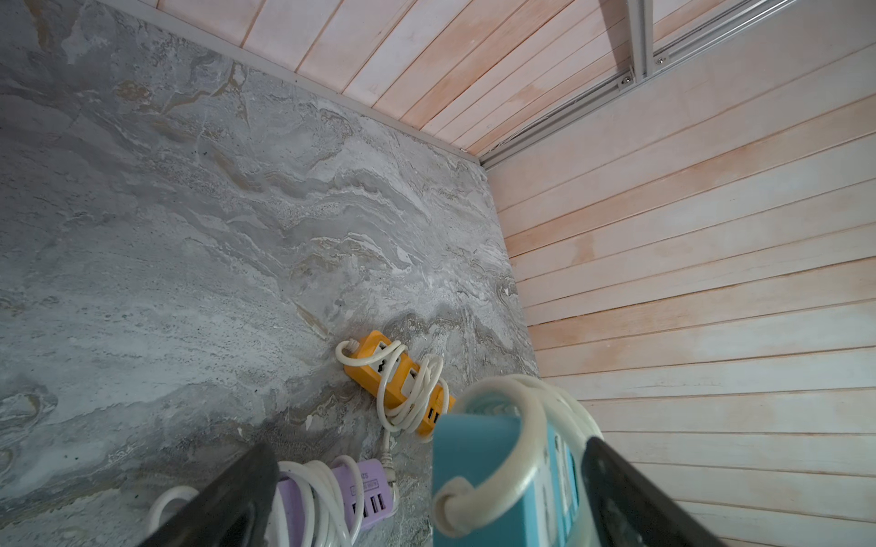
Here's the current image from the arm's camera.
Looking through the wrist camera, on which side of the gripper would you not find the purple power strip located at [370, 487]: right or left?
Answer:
right
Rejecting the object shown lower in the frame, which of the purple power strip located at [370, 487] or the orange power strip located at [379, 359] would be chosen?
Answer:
the orange power strip
